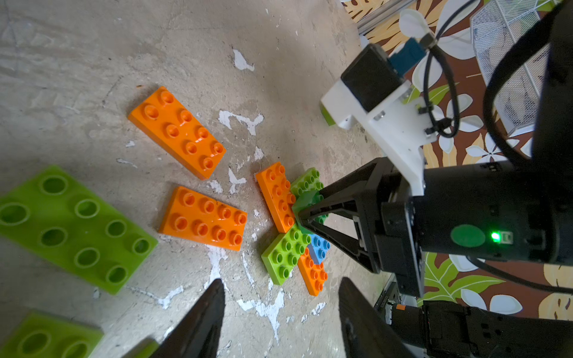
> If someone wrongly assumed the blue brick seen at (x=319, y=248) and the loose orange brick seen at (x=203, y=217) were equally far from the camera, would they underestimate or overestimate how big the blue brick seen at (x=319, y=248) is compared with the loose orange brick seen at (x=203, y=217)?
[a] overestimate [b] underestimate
[b]
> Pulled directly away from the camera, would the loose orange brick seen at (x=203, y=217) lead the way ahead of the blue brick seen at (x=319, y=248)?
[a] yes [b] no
[b]
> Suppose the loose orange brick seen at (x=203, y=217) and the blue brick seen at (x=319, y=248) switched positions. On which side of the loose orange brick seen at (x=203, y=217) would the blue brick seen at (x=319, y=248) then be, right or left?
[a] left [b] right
[a]
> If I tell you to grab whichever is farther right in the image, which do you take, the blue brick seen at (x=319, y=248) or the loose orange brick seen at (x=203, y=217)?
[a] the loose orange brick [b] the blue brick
[b]
